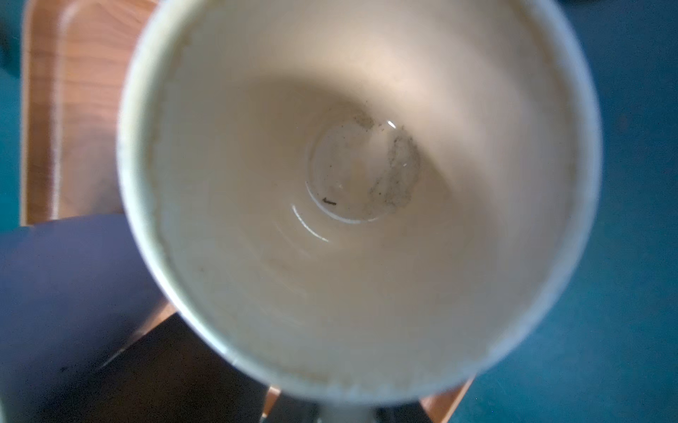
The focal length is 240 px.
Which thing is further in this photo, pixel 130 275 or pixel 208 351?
pixel 130 275

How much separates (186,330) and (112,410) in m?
0.036

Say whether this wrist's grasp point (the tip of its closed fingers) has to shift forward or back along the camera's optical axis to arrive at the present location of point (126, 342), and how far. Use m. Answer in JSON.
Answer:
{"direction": "forward", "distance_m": 0.031}

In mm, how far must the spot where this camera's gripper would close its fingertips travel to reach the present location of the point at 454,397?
135

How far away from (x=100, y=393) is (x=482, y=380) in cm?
20.6

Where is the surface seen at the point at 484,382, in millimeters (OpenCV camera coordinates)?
(98, 121, 163)

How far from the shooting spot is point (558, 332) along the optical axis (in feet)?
0.494

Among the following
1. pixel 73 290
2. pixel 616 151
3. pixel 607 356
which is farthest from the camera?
pixel 607 356

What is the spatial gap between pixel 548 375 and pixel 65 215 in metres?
0.344

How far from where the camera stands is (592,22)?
117mm

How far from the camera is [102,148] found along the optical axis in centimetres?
15.2

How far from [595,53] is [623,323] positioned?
150mm

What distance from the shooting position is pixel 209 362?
10.5 centimetres

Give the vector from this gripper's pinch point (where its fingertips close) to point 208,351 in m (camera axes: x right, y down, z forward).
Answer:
(-0.059, 0.016, 0.014)

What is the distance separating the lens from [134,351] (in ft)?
0.341

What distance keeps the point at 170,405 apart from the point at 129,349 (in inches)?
1.52

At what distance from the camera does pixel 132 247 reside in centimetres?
13.8

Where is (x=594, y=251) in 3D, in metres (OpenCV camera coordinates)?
(0.148, 0.031, 0.138)

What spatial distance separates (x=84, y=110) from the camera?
5.81 inches

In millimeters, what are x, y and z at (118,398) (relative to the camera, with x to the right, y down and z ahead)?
(-78, 67, 84)

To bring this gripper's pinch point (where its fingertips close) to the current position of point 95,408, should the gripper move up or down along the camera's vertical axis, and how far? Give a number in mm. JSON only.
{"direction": "down", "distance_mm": 17}

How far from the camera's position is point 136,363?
97mm

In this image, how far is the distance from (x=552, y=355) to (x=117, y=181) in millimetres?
303

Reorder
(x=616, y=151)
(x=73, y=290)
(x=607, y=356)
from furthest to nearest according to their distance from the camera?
(x=607, y=356) → (x=616, y=151) → (x=73, y=290)

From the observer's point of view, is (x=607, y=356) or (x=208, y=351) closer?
(x=208, y=351)

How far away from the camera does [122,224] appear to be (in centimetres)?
14.4
